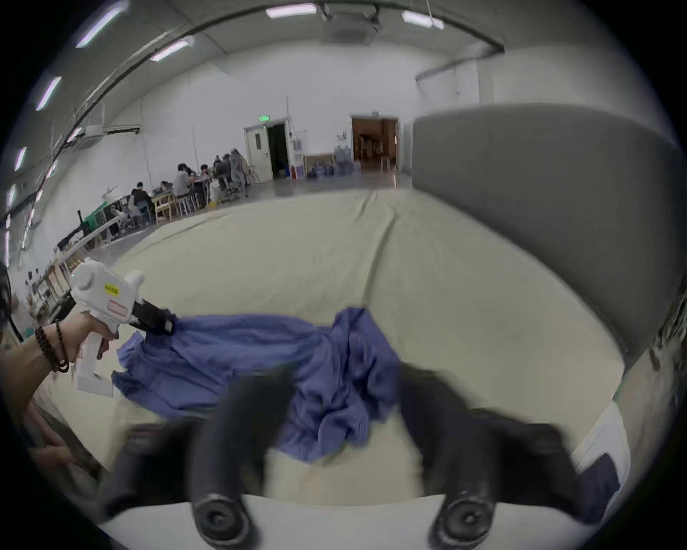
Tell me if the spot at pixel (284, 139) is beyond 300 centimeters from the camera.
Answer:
Yes.
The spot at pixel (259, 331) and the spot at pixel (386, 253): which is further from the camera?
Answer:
Between the spot at pixel (259, 331) and the spot at pixel (386, 253), the one lying at greater depth is the spot at pixel (386, 253).
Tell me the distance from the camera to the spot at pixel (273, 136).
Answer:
Looking through the camera, the spot at pixel (273, 136) is about 556.4 centimeters away.
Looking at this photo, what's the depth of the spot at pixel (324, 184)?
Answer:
Looking through the camera, the spot at pixel (324, 184) is about 476.5 centimeters away.
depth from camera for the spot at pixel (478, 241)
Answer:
The spot at pixel (478, 241) sits 54.4 centimeters from the camera.
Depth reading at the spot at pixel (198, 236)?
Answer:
In camera coordinates, the spot at pixel (198, 236) has a depth of 76.5 centimeters.
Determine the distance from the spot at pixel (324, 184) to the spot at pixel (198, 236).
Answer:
The distance separating the spot at pixel (324, 184) and the spot at pixel (198, 236) is roughly 452.4 centimeters.
